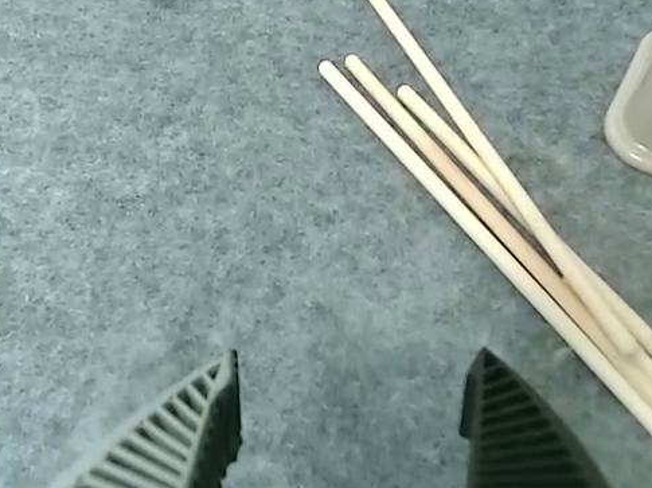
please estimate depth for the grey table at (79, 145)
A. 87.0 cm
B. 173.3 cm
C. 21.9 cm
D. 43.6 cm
C

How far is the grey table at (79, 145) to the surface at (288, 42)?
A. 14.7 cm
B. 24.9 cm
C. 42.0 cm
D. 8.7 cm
D

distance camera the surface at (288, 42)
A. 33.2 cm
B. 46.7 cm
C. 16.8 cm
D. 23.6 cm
D

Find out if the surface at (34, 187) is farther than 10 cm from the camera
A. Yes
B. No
A

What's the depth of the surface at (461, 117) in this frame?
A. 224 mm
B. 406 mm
A

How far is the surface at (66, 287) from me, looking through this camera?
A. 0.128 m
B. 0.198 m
B

